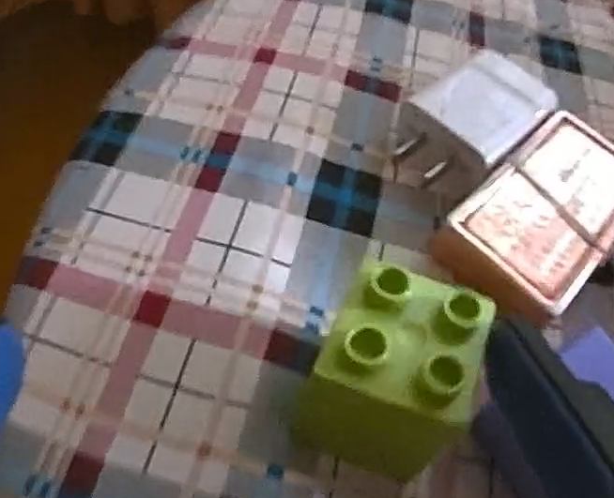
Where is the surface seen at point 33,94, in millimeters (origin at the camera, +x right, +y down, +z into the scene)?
(-537, -294, 1008)

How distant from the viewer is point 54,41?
1.082 m

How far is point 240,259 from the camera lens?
15.6cm

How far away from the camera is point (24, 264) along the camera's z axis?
14.8 cm

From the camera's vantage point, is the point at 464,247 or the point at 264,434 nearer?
the point at 264,434

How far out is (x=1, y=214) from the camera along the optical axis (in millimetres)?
870

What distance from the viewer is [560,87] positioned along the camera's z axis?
216 mm

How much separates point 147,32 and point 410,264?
111.2cm

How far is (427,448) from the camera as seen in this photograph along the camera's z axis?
0.112 m

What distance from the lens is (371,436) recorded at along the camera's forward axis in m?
0.117

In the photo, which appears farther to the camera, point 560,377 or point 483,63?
point 483,63

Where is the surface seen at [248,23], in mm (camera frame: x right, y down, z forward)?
(-23, -89, 214)

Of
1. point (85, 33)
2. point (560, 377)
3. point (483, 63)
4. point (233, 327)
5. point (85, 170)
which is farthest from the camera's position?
point (85, 33)

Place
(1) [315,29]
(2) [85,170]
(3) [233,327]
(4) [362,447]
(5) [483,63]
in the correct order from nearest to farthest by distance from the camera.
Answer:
(4) [362,447]
(3) [233,327]
(2) [85,170]
(5) [483,63]
(1) [315,29]

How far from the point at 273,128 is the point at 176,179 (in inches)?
1.47

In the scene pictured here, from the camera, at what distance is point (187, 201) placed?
0.539 feet

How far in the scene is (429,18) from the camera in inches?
9.00

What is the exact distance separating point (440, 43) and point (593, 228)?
0.347 feet

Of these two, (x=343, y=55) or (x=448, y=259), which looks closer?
(x=448, y=259)

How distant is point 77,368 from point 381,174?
107 millimetres

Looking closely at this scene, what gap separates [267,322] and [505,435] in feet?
0.216

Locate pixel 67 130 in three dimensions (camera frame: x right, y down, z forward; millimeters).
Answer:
(-439, -209, 971)

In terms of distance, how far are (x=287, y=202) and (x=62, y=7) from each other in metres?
1.228
